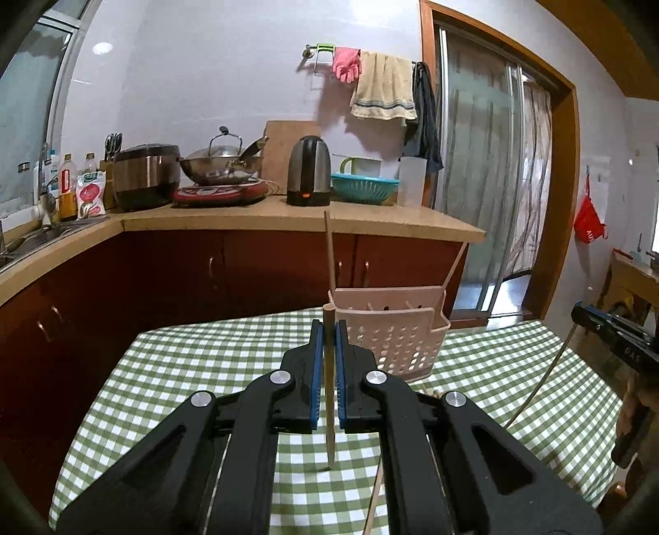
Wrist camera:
Input: Under 0.1 metres from the camera, the pink perforated plastic utensil basket located at [390, 342]?
Output: No
Input: Between pixel [479, 220] and pixel [387, 192], which is nearer the lens?
Output: Pixel [387, 192]
Input: Tell me: pixel [274, 62] or pixel [532, 298], which is nearer the camera?
Output: Pixel [274, 62]
Input: Tell me how much more distant pixel [454, 182] is than pixel [220, 275].
Output: About 0.759 metres
Input: distance camera pixel [477, 217]
Output: About 1.521 metres
Input: Distance between the pink perforated plastic utensil basket located at [390, 342] and pixel [220, 275] please
Output: About 0.529 metres
Input: I want to know how far pixel [274, 62] is from pixel [479, 220].
Output: About 1.590 metres
Input: If I drew a straight line from pixel [532, 298] to pixel [477, 217], how long would it be?
Output: About 1.023 metres
